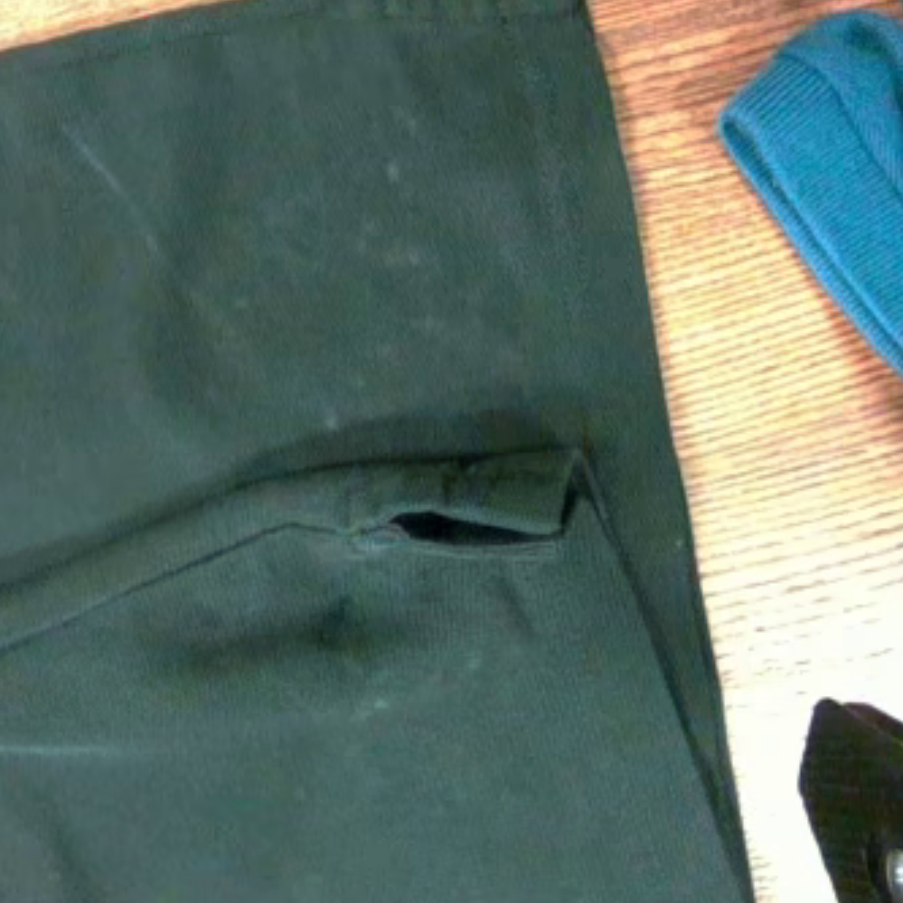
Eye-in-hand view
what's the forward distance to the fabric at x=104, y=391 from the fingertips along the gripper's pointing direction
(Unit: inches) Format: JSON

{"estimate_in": 4.4}

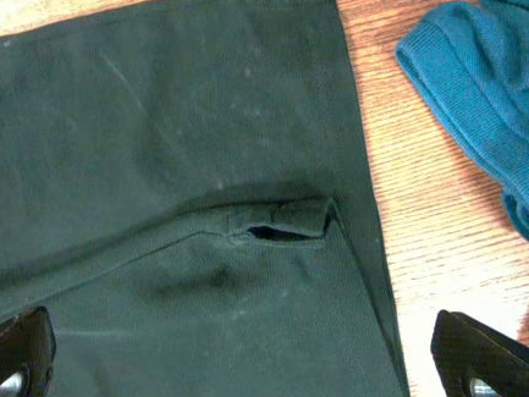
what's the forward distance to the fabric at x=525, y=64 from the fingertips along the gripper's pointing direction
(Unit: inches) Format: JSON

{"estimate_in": 4.4}

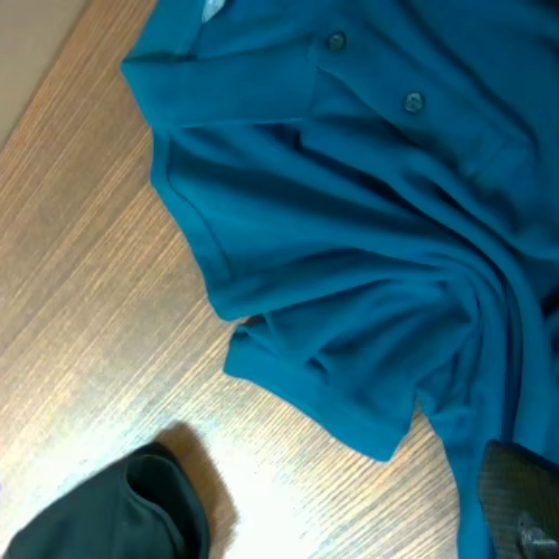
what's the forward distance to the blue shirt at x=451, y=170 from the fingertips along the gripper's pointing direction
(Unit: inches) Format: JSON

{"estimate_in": 8.2}

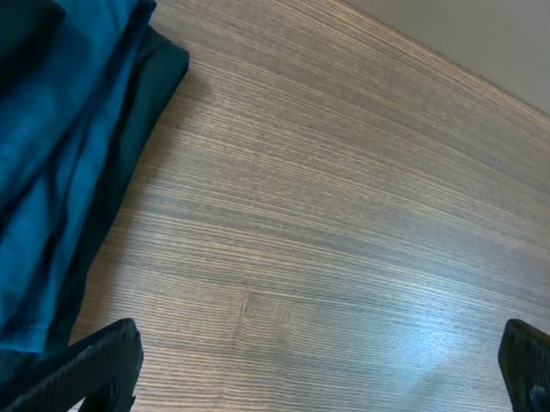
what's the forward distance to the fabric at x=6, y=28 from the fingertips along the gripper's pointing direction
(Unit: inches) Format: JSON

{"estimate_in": 4.2}

